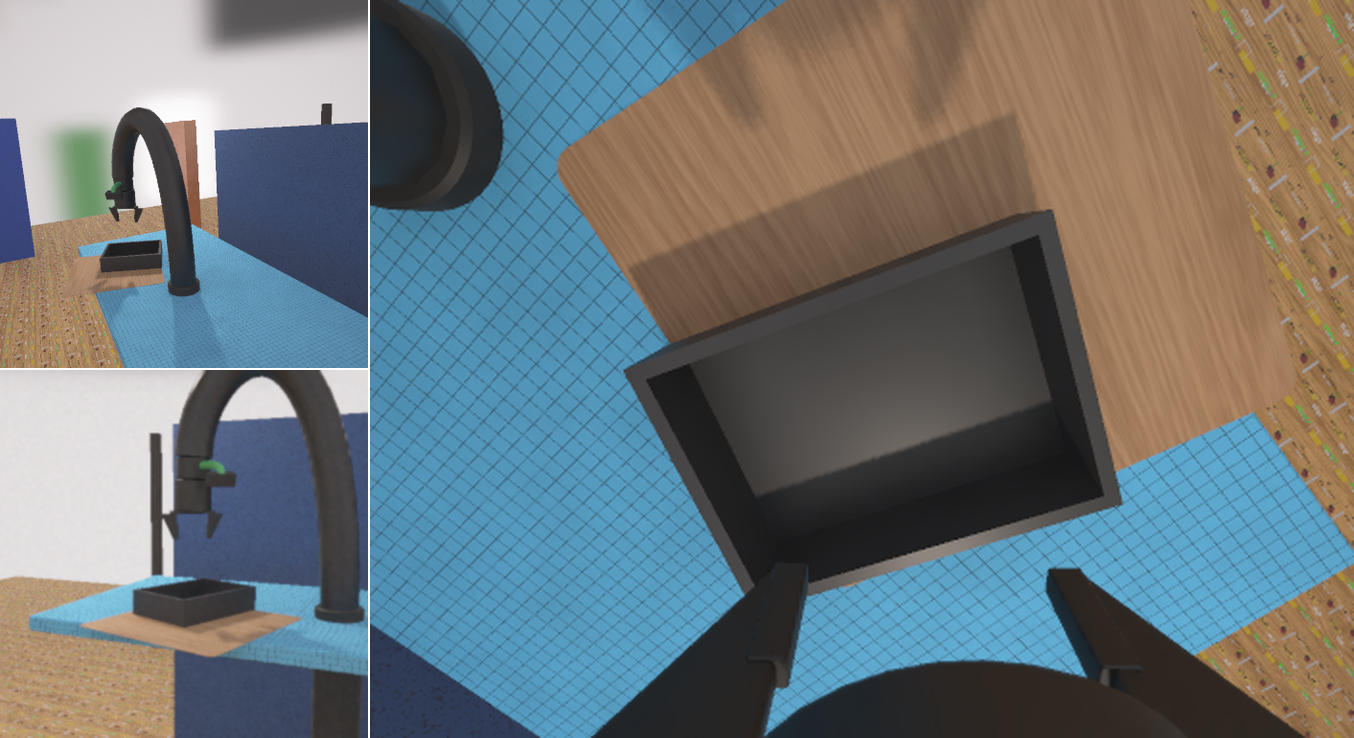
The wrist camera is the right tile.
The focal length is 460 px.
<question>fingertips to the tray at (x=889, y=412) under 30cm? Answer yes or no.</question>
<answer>yes</answer>
